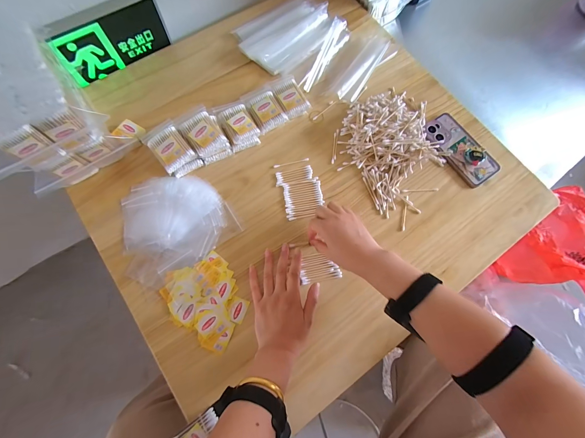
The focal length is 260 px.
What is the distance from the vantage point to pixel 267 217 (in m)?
0.499

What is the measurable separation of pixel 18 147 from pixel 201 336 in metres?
0.388

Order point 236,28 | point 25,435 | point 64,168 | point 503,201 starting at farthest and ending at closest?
point 25,435, point 236,28, point 503,201, point 64,168

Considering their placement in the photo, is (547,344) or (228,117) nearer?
(228,117)

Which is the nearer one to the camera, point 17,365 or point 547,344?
point 547,344

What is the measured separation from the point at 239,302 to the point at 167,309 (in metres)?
0.121

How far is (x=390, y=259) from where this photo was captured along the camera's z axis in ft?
1.201

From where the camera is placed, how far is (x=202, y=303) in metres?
0.448

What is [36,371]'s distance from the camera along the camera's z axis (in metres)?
0.844

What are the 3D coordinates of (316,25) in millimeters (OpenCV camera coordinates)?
(53, -435, 597)

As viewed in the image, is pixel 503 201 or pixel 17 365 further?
pixel 17 365

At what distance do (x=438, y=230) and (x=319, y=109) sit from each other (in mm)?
341

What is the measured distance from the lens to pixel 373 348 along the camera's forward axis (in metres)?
0.445

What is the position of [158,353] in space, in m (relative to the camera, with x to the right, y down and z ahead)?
(-0.218, 0.218, 0.431)

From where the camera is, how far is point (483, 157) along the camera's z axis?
521 mm

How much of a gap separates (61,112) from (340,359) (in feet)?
1.866

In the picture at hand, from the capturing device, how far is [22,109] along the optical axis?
36.9 cm

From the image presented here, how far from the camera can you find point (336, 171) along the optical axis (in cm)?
52.8

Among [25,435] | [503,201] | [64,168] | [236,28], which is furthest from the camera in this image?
[25,435]

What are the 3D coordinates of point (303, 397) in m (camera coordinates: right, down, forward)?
(0.018, 0.286, 0.426)

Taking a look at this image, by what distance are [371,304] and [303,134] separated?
0.353 metres

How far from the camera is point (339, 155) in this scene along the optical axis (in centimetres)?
53.6

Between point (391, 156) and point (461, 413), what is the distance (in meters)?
0.421
